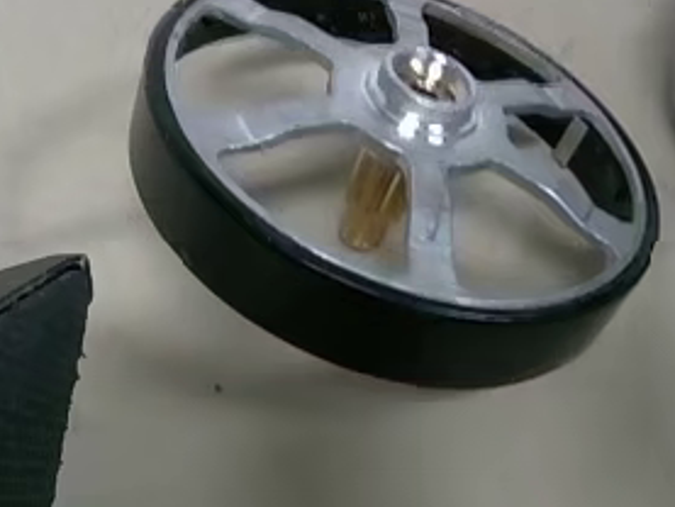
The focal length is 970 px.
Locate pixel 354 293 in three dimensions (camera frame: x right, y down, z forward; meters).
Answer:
(0.002, 0.004, 0.103)

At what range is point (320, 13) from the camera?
0.150 m

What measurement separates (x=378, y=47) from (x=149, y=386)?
57 mm

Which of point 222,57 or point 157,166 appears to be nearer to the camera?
point 157,166

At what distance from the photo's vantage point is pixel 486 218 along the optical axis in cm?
16.1

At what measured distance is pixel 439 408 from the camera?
132mm

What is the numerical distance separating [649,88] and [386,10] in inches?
2.62

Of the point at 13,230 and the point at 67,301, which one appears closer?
the point at 67,301

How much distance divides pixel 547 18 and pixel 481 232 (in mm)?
61

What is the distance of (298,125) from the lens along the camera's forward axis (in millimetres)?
126

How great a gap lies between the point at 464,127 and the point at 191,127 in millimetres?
38

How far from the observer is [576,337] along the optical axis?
112 millimetres

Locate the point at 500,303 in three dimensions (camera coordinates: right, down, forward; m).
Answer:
(0.018, 0.006, 0.108)

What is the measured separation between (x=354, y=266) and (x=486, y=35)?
2.46 inches

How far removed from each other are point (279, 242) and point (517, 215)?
0.069m

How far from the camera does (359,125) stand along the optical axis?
12.7 cm

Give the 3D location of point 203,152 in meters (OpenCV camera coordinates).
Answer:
(-0.016, -0.012, 0.112)

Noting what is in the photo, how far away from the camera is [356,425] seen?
12.9 cm

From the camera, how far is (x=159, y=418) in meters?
0.125

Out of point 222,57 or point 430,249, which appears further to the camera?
point 222,57

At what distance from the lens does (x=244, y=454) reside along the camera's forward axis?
0.406 feet
